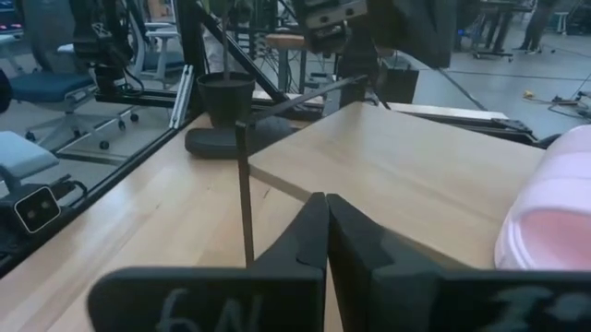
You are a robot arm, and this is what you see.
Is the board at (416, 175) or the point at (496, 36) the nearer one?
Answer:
the board at (416, 175)
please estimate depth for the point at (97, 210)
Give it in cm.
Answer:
40.7cm
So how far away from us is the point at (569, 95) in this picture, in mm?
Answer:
3462mm
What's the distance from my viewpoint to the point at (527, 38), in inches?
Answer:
179.1in
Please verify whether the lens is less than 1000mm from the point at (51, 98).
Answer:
no
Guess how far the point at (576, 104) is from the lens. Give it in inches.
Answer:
126.5in
